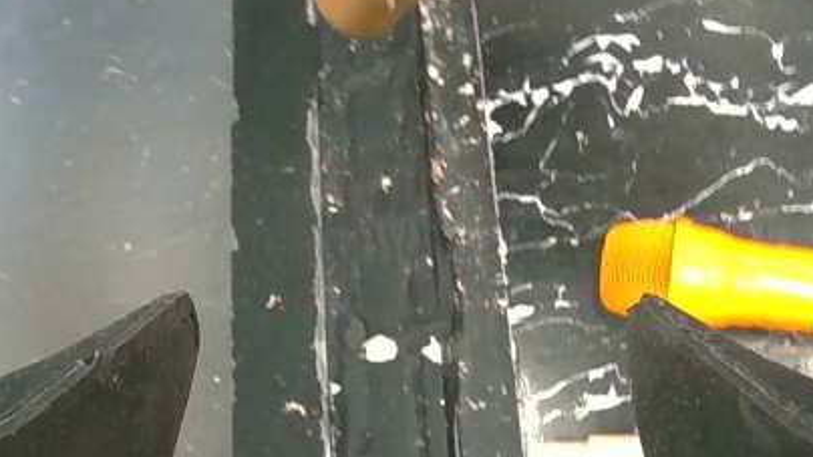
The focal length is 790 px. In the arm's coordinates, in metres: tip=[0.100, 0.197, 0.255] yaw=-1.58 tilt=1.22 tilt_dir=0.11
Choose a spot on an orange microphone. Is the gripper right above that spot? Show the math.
Orange microphone: pixel (725, 280)
Going straight down, the gripper lands at: (573, 418)
Gap right in the image ≈ 0.071 m
Gap up in the image ≈ 0.049 m
Image right, in the arm's axes = (cos(yaw), sin(yaw)) = (cos(-1.58), sin(-1.58)) = (-0.009, -1.000)
Image up, in the arm's axes = (-sin(yaw), cos(yaw)) = (1.000, -0.009)
Move = gap right × image right + gap up × image up = 0.071 × (-0.009, -1.000) + 0.049 × (1.000, -0.009) = (0.048, -0.071) m
Target = tip + move = (0.100, 0.197) + (0.048, -0.071) = (0.148, 0.126) m
Length of the move = √(0.048² + (-0.071)²) = 0.086 m
Lined up (within 0.02 m)? 0.086 ≥ 0.02, so no
